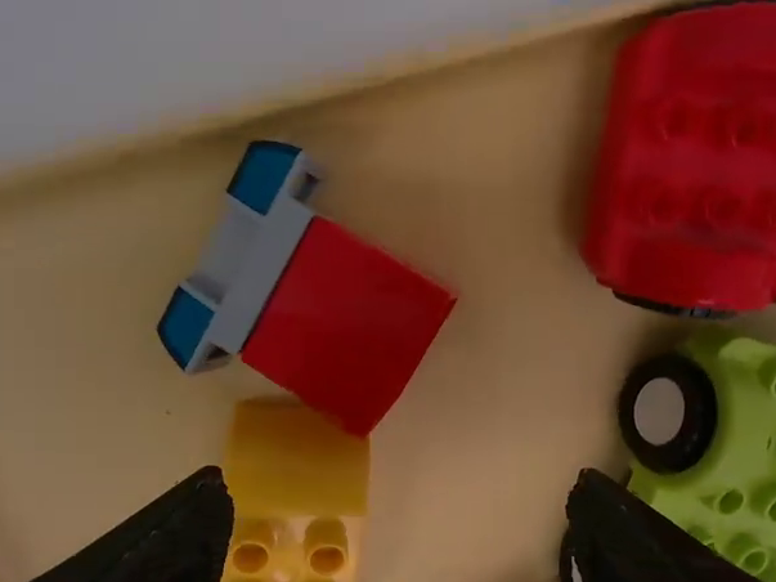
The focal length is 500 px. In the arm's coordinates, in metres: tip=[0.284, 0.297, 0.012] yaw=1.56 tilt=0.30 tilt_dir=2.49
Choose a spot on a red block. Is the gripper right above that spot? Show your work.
Red block: pixel (349, 322)
Spot straight below the gripper: (378, 436)
Error right in the image ~ -0.007 m
Error up in the image ~ 0.032 m
Image right, in the arm's axes = (cos(yaw), sin(yaw)) = (cos(1.56), sin(1.56)) = (0.011, 1.000)
Image up, in the arm's axes = (-sin(yaw), cos(yaw)) = (-1.000, 0.011)
Move = error right * image right + error up * image up = -0.007 * (0.011, 1.000) + 0.032 * (-1.000, 0.011) = (-0.032, -0.007) m
New position = tip + move = (0.284, 0.297) + (-0.032, -0.007) = (0.252, 0.290) m
Distance to move = sqrt((-0.032)**2 + (-0.007)**2) = 0.033 m
Lined up (within 0.02 m)? 0.033 >= 0.02, so no
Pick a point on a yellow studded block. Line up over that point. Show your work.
Yellow studded block: pixel (297, 470)
Spot straight below the gripper: (378, 436)
Error right in the image ~ -0.019 m
Error up in the image ~ -0.004 m
Image right, in the arm's axes = (cos(yaw), sin(yaw)) = (cos(1.56), sin(1.56)) = (0.011, 1.000)
Image up, in the arm's axes = (-sin(yaw), cos(yaw)) = (-1.000, 0.011)
Move = error right * image right + error up * image up = -0.019 * (0.011, 1.000) + (-0.004) * (-1.000, 0.011) = (0.004, -0.019) m
New position = tip + move = (0.284, 0.297) + (0.004, -0.019) = (0.288, 0.278) m
Distance to move = sqrt(0.004**2 + (-0.019)**2) = 0.019 m
Already lined up (within 0.02 m)? 0.019 < 0.02, so yes
